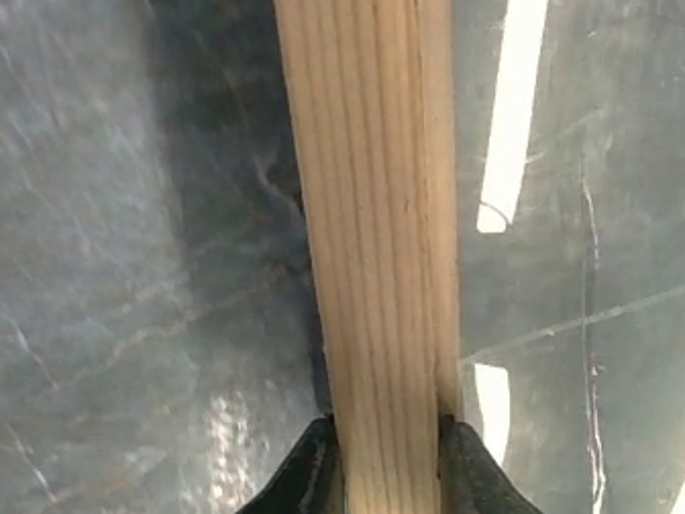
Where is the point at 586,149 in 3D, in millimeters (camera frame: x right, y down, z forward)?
(35, -15, 127)

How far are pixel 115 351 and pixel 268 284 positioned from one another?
0.028m

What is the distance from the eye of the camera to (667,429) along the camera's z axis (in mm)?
159

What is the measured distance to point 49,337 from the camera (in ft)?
0.462

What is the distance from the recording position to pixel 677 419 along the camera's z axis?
158 millimetres

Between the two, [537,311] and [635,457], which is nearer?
[537,311]

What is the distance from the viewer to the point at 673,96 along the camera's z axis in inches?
4.83

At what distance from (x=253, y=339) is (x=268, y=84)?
1.69 inches

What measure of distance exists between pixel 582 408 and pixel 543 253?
0.036 metres

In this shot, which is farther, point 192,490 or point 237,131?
point 192,490

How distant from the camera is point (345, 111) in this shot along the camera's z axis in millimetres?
107

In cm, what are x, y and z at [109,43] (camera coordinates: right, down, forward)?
(-2.9, -2.7, 11.6)

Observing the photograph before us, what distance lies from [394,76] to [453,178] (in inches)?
0.90

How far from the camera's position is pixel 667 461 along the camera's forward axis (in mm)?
164

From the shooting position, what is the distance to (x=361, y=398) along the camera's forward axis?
127 millimetres

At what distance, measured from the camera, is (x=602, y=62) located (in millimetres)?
120

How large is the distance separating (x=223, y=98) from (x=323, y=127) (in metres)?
0.019

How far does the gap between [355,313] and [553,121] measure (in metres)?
0.039

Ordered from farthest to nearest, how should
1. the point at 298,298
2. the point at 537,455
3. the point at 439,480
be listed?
the point at 537,455 → the point at 298,298 → the point at 439,480

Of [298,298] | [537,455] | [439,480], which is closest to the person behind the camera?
[439,480]

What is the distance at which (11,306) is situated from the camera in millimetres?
137

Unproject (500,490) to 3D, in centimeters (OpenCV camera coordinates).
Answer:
(2.0, 2.9, 10.7)

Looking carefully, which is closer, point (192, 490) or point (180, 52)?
point (180, 52)
